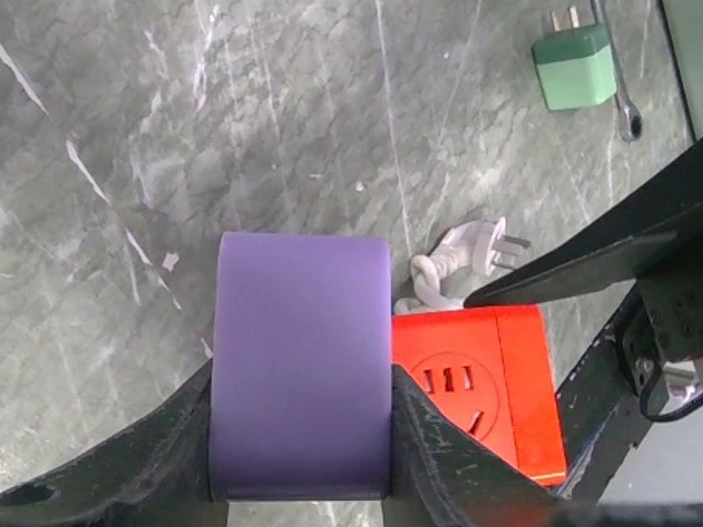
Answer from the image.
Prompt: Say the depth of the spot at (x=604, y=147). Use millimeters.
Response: 502

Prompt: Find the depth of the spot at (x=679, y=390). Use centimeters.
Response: 58.0

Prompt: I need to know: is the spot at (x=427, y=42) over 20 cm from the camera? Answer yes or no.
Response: Yes

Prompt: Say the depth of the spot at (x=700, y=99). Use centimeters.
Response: 56.1

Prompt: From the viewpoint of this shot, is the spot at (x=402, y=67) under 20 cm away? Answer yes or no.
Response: No

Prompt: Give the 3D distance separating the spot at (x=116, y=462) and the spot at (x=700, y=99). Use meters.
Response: 0.596

